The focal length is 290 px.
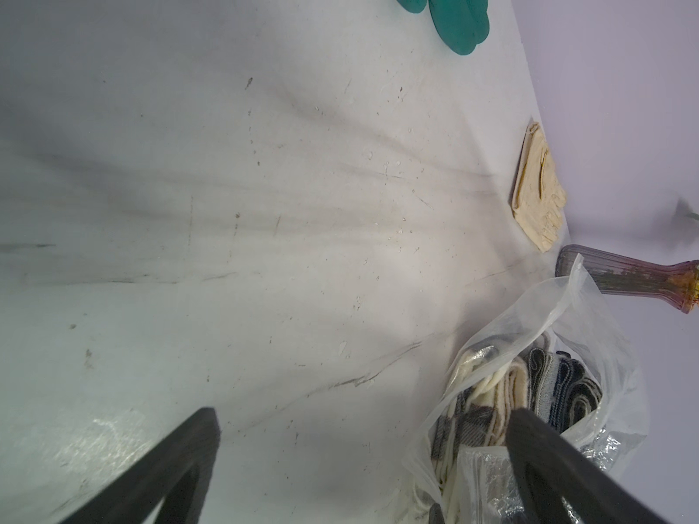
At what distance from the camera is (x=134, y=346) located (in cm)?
14.6

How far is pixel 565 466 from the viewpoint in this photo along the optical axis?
0.068 metres

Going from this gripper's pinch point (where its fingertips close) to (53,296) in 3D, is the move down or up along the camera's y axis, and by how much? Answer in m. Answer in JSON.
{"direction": "up", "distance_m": 0.037}

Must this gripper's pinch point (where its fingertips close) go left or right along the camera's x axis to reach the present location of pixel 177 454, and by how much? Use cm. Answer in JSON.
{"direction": "left", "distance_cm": 5.0}

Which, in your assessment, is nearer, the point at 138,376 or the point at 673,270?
the point at 138,376

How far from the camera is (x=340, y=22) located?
191 millimetres

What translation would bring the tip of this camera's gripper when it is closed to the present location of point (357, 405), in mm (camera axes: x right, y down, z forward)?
(1, 67, 159)

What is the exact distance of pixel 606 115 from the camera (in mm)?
417

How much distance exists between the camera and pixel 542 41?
0.373 meters

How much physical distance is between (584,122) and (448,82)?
0.329 m

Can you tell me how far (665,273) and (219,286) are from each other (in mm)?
763

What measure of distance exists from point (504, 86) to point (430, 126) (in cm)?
17.1

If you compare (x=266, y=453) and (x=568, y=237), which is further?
(x=568, y=237)

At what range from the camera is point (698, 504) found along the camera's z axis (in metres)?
0.568

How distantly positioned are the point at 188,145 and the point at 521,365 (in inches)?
15.77

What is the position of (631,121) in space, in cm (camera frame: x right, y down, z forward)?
(42.6, -19.8, 40.9)

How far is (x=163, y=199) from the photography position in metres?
0.144

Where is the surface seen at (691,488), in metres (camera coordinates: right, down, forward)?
(0.732, 0.454, 0.580)

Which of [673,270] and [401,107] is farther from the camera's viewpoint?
[673,270]

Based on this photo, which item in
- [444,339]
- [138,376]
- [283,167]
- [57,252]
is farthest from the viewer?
[444,339]

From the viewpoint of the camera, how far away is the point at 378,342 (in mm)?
261

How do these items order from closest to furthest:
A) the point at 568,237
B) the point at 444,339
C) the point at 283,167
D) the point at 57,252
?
1. the point at 57,252
2. the point at 283,167
3. the point at 444,339
4. the point at 568,237

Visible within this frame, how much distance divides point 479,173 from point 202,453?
0.353 meters

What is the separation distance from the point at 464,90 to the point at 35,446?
0.382 meters

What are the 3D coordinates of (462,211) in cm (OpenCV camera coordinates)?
(12.9, -5.4, 32.3)

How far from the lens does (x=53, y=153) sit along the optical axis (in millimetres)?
120

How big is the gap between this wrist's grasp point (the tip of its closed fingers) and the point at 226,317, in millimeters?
108
